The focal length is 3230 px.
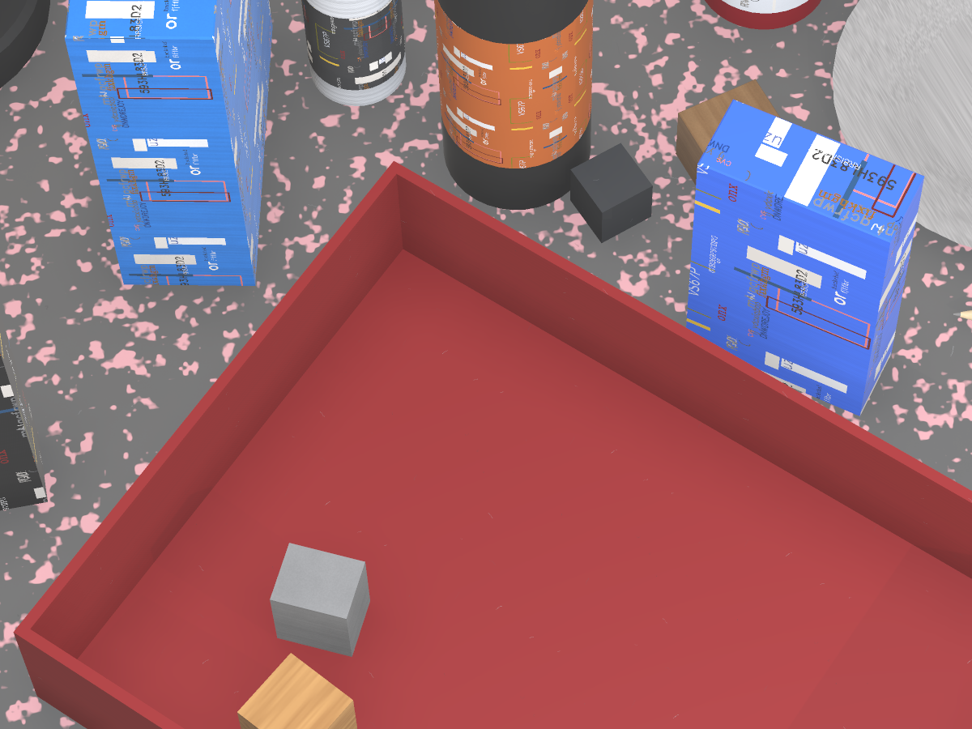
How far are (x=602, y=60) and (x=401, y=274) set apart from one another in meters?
0.166

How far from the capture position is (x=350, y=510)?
156.3cm

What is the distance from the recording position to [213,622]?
60.50 inches

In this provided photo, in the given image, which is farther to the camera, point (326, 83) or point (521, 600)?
point (326, 83)

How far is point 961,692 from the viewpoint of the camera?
59.51 inches

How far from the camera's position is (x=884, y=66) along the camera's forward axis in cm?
167.0

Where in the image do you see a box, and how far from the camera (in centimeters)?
[176, 131], 150.1 centimeters

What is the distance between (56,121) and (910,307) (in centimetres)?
45.1

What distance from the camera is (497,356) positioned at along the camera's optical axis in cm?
160.2

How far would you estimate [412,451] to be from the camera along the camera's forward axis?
1.578m

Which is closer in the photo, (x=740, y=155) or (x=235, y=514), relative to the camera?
(x=740, y=155)

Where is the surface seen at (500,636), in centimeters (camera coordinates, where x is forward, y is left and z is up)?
(153.0, -0.7, -12.9)

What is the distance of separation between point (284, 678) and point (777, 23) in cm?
45.6

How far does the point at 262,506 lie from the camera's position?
61.62 inches

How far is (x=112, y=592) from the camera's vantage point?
1.525 metres

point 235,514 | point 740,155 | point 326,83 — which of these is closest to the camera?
point 740,155

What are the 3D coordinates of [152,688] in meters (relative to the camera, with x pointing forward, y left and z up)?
(1.521, 0.157, -0.153)

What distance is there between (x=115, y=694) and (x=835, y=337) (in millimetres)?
378
